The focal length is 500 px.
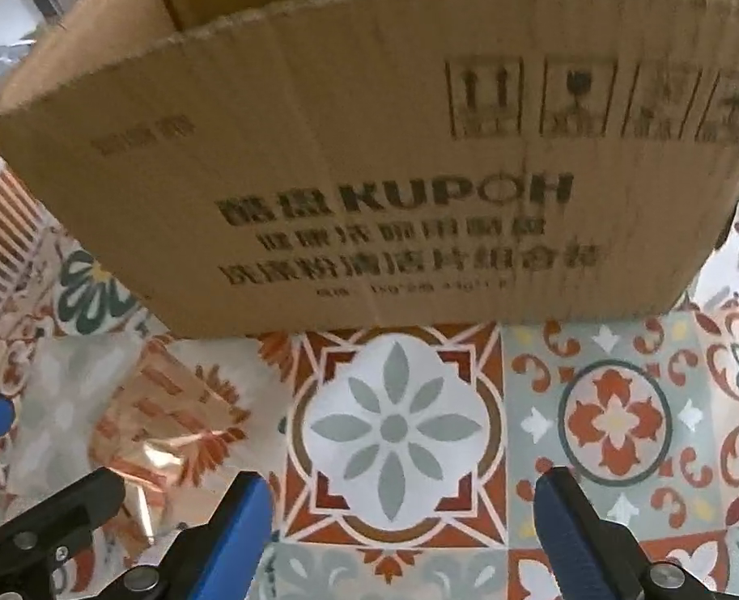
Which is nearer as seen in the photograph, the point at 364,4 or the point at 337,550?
the point at 364,4

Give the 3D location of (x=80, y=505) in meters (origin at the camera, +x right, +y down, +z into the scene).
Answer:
(-0.090, 0.060, 0.125)

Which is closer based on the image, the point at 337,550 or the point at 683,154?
the point at 683,154

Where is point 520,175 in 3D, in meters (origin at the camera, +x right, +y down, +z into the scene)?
(0.040, -0.034, 0.127)

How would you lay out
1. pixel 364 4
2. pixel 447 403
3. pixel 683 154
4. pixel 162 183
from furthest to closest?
pixel 447 403, pixel 162 183, pixel 683 154, pixel 364 4

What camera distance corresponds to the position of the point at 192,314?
0.210m

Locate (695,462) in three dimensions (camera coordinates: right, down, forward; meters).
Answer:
(0.133, 0.064, 0.164)

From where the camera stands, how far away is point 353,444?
199 millimetres

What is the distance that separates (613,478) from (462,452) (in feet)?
0.205

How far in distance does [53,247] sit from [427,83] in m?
0.316

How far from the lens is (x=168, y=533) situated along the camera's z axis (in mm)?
194

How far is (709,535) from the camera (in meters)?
0.148

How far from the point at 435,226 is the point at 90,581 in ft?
0.748

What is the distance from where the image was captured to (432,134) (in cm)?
11.7

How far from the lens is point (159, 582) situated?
0.072m

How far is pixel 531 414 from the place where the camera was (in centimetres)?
19.0

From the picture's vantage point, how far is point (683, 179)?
0.118 meters

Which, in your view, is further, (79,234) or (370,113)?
(79,234)

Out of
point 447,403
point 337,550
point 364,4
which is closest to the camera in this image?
point 364,4

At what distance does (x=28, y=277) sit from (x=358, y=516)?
0.290 metres

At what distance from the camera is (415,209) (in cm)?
14.3

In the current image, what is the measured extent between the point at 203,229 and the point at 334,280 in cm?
5.1

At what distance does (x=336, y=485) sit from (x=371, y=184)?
0.122 meters
